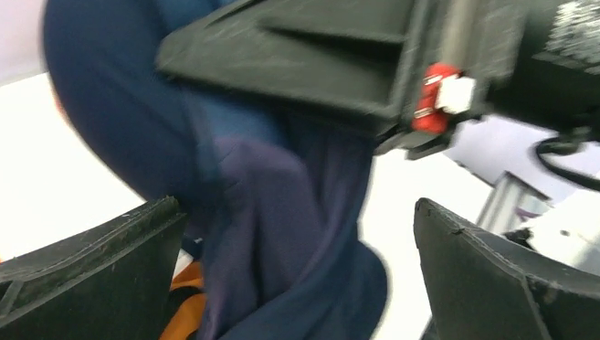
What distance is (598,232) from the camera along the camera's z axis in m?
0.41

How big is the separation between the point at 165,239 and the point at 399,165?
24.55 inches

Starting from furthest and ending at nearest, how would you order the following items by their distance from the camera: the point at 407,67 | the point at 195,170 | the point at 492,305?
the point at 195,170, the point at 407,67, the point at 492,305

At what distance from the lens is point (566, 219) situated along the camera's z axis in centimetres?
42.3

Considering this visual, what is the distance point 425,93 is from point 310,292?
70 mm

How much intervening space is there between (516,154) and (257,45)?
74.7cm

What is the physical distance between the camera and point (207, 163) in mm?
124

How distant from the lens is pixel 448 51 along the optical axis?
0.11 m

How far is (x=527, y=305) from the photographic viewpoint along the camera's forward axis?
70mm

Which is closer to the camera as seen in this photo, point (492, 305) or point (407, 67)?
point (492, 305)

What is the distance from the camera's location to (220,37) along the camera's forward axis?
125 millimetres

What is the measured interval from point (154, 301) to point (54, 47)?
0.09 m

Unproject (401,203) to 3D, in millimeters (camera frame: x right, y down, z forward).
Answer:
(168, 55, 653)

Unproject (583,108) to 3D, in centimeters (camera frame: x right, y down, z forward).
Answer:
(8.9, -1.9, 12.1)

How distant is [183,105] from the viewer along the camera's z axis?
0.13 meters

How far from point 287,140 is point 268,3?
45 mm

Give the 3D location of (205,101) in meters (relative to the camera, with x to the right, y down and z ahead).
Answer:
(-0.030, -0.022, 0.126)

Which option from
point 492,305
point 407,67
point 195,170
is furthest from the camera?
point 195,170

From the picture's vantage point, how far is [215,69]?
12.4 cm

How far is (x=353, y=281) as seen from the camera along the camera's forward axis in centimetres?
13.8

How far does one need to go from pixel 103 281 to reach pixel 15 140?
0.58 meters

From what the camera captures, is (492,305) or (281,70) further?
(281,70)
